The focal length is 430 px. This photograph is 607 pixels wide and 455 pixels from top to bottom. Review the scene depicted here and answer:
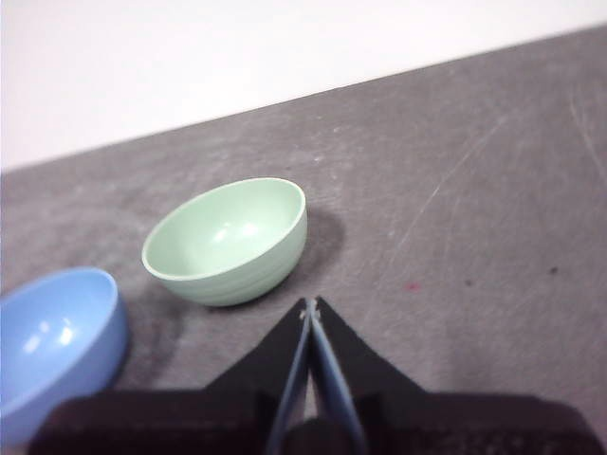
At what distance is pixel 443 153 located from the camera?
0.451m

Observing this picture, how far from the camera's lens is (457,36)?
0.689 meters

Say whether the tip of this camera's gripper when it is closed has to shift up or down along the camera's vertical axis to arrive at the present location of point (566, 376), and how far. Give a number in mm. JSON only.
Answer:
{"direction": "down", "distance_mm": 52}

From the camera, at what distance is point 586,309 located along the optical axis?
0.819 ft

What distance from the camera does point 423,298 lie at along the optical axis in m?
0.292

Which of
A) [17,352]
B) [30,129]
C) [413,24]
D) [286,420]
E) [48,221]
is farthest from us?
[30,129]

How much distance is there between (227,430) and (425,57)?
75.2cm

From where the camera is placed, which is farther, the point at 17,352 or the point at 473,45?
the point at 473,45

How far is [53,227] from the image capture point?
1.916ft

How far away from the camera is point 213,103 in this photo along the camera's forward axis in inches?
31.19

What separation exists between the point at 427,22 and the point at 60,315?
2.115ft

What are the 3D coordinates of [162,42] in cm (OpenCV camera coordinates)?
(-25.4, -31.5, 73.5)

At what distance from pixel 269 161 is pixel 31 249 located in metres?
0.321

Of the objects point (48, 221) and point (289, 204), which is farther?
point (48, 221)

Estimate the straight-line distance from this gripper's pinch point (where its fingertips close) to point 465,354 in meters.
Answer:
0.152

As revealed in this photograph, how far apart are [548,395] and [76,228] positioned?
0.553 meters

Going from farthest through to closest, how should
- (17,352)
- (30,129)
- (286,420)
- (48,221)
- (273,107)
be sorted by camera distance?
(30,129), (273,107), (48,221), (17,352), (286,420)

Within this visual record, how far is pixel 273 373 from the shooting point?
8.5 cm

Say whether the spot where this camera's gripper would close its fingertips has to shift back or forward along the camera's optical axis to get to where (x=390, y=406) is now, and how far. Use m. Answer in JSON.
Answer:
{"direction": "back", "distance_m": 0.078}

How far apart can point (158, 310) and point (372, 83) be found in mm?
525

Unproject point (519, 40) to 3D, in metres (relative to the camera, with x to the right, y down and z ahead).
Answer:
(0.332, -0.297, 0.685)

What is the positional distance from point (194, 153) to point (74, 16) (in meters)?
0.322

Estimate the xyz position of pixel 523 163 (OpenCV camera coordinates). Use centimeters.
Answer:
(19.4, -5.7, 39.3)

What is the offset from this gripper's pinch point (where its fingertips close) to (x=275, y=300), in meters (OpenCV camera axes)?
(-0.028, 0.033, 0.200)

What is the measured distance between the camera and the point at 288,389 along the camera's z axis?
8.5 cm

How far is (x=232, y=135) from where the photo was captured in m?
0.702

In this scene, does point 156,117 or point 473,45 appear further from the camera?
point 156,117
